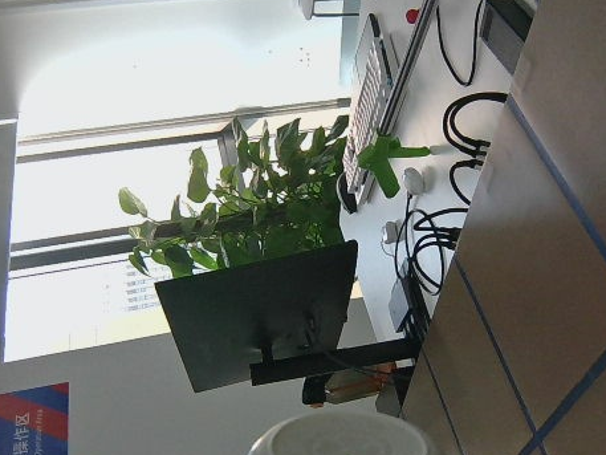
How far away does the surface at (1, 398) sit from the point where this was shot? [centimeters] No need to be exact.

about 256 centimetres

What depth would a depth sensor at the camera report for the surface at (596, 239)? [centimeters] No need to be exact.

about 46 centimetres

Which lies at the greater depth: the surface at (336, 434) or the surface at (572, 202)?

the surface at (572, 202)

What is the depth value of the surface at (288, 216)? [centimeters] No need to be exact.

about 307 centimetres

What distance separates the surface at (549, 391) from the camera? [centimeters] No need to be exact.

about 56 centimetres

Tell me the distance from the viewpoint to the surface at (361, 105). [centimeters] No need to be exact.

about 125 centimetres

